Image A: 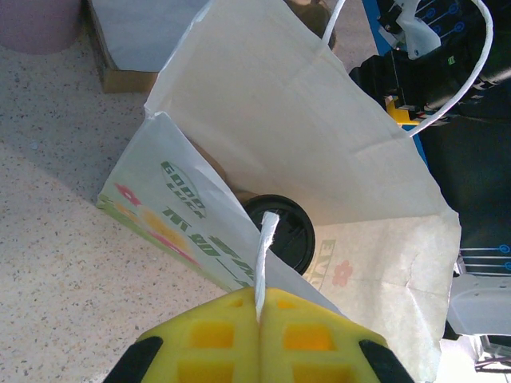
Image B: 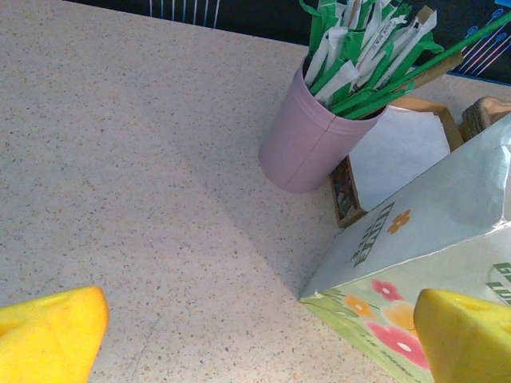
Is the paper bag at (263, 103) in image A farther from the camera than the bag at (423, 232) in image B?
Yes.

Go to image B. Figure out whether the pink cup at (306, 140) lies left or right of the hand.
Right.

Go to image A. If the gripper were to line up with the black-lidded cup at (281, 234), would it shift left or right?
Right.

